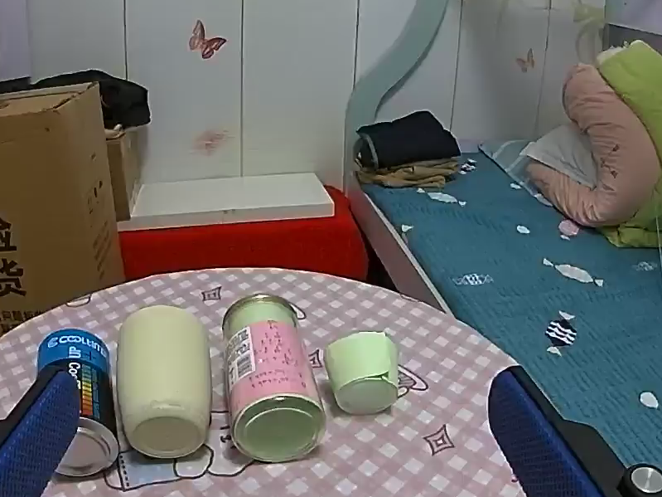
In the camera's view, which way would the small pale green cup at x=362, y=369 need to slide to line up with the cream cup at x=162, y=381: right or left?

Left

Because of the cream cup at x=162, y=381, which side of the frame is the risky lane, left or right?

Left

